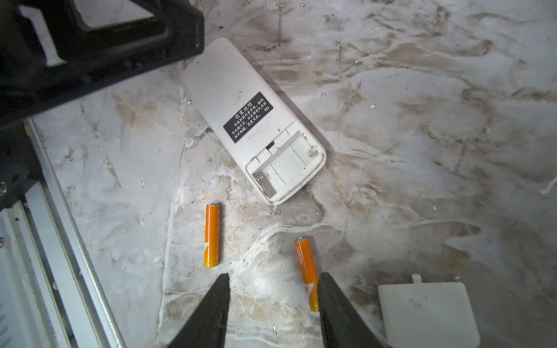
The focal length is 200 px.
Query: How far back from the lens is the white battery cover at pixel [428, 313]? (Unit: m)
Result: Approx. 0.117 meters.
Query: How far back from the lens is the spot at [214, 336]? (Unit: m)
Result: Approx. 0.073 meters.
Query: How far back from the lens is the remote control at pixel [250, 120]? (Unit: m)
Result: Approx. 0.142 meters.
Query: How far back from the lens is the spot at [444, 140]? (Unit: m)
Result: Approx. 0.131 meters.
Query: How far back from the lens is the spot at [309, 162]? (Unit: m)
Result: Approx. 0.142 meters.
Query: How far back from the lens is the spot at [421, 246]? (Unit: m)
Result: Approx. 0.126 meters.
